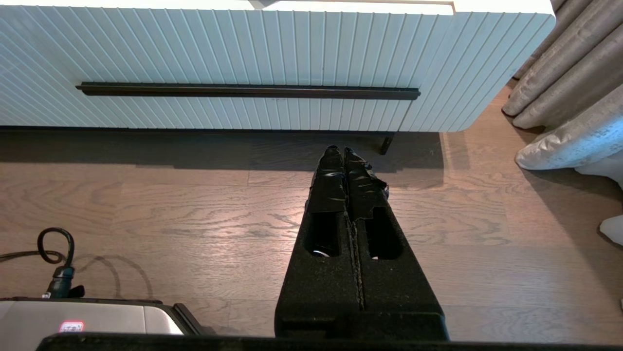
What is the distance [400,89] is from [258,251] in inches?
17.78

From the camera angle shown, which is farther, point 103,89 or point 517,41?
point 103,89

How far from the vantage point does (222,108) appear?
2.027 feet

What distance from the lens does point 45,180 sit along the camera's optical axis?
78.1cm

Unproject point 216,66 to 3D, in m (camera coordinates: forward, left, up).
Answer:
(0.507, 0.157, 0.179)

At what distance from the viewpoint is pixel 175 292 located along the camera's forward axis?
2.209ft

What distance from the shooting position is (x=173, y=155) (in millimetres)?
804

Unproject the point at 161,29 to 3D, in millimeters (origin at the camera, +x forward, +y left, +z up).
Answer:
(440, 216, 208)

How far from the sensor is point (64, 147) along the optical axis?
813 mm

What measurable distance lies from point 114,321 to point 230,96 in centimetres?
38.7

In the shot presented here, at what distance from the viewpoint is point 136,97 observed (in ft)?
1.934

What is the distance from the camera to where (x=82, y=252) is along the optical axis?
2.318ft

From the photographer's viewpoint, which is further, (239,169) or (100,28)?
(239,169)

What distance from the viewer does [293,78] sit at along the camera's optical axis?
0.530 m

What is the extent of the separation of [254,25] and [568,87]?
0.668 m

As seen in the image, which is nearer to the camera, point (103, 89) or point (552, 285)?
point (103, 89)

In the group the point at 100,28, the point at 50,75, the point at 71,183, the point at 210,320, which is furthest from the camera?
the point at 71,183

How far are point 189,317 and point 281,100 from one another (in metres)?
0.392

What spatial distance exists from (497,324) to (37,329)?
2.578 ft

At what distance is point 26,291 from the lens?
0.670 meters

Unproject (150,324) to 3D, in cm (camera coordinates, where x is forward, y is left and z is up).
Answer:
(42.6, 22.4, -20.3)

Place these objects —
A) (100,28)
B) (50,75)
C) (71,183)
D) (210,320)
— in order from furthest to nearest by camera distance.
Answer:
1. (71,183)
2. (210,320)
3. (50,75)
4. (100,28)

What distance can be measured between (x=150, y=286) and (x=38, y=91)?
0.440 meters
